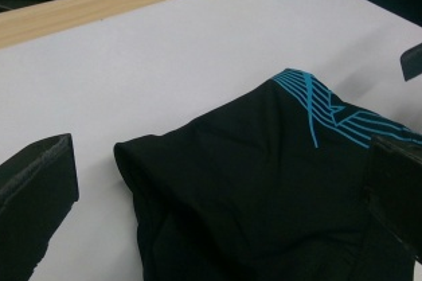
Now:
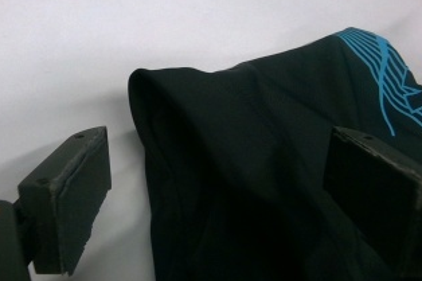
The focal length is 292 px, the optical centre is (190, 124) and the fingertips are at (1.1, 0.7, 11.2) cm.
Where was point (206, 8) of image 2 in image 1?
[174, 81]
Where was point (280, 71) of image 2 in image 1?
[223, 118]
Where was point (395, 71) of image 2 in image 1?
[321, 97]
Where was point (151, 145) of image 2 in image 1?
[134, 188]
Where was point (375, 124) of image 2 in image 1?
[300, 141]
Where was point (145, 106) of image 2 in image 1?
[126, 163]
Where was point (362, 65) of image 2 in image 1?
[291, 98]
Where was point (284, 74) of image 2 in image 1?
[226, 119]
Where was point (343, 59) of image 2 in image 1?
[274, 97]
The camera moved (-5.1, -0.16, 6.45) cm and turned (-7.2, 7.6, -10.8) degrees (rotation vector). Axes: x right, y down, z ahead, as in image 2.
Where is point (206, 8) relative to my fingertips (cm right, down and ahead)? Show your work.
In image 1: (174, 81)
Lens distortion: small
With the camera's turn undone = (174, 81) rotated by (7.2, -7.6, 10.8) degrees = (146, 36)
Parallax in x = 146 − 206 = -60 px
Pixels from centre = 146 − 190 = -44 px
Depth = (focal length × move right − pixels from centre × move ahead) / parallax = (292 × (-5.1) − (-44) × 6.45) / (-60) = (-1489.2 − (-283.8)) / (-60) = -1205.4 / (-60) = 20.1 cm
Right of the camera = (x − centre x) × depth / focal length = (206 − 190) × 20.1 / 292 = 1.1 cm
Down from the camera = (y − centre y) × depth / focal length = (8 − 124) × 20.1 / 292 = -8.0 cm
From the fingertips = (right, down, depth) − fingertips = (1.1, -8.0, 20.1) − (1.1, 0.7, 11.2) = (0.0, -8.7, 8.9) cm
Is that point where the fingertips would close? no
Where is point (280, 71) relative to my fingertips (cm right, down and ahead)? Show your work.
In image 1: (223, 118)
Lens distortion: small
With the camera's turn undone = (223, 118) rotated by (7.2, -7.6, 10.8) degrees = (188, 84)
Parallax in x = 188 − 280 = -92 px
Pixels from centre = 188 − 190 = -2 px
Depth = (focal length × move right − pixels from centre × move ahead) / parallax = (292 × (-5.1) − (-2) × 6.45) / (-92) = (-1489.2 − (-12.9)) / (-92) = -1476.3 / (-92) = 16.0 cm
Right of the camera = (x − centre x) × depth / focal length = (280 − 190) × 16.0 / 292 = 4.9 cm
Down from the camera = (y − centre y) × depth / focal length = (71 − 124) × 16.0 / 292 = -2.9 cm
From the fingertips = (right, down, depth) − fingertips = (4.9, -2.9, 16.0) − (1.1, 0.7, 11.2) = (3.8, -3.6, 4.8) cm
Is that point where the fingertips would close? no
